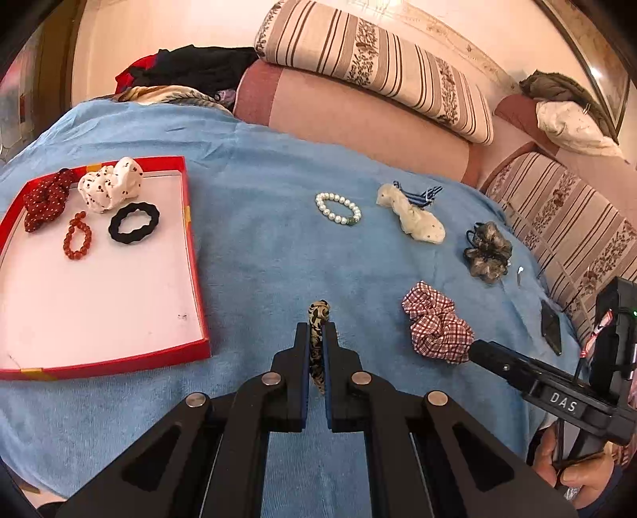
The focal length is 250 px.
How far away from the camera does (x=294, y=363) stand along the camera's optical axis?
0.293ft

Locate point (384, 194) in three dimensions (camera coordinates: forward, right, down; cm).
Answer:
(36.9, 10.8, -11.5)

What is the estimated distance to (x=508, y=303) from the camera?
32.5 cm

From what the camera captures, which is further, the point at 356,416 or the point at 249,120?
the point at 249,120

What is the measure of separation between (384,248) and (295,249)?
123mm

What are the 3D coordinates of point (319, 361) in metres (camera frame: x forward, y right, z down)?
(0.111, 0.001, 0.045)

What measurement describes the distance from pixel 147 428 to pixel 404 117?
0.775 metres

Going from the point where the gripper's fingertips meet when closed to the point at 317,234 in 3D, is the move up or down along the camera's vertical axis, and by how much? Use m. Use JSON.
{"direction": "up", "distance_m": 0.074}

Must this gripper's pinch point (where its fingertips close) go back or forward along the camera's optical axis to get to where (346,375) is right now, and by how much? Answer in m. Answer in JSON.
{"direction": "back", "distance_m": 0.048}

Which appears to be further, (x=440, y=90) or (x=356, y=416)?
(x=440, y=90)

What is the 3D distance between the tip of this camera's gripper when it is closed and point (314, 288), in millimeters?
103

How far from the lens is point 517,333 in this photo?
0.279 meters

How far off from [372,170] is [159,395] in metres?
0.528

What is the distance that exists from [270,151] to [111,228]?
29.3cm

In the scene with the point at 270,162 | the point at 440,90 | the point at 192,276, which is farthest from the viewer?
the point at 440,90

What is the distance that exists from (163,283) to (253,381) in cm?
14.3

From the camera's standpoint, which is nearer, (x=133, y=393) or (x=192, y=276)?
(x=133, y=393)

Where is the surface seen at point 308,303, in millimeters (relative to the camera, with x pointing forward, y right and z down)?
(218, -7, 32)

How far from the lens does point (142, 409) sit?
10.6 cm

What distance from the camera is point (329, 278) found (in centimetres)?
24.8

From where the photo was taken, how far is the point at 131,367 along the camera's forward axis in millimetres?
113

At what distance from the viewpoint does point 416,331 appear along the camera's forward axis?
0.676 ft

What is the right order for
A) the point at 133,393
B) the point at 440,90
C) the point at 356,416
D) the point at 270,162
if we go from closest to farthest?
the point at 356,416
the point at 133,393
the point at 270,162
the point at 440,90

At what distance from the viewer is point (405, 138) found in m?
0.591

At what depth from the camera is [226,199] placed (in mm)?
278

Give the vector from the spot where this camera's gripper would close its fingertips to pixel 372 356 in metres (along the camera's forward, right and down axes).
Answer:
(0.066, 0.048, 0.042)

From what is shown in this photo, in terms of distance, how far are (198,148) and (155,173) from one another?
4.34 inches
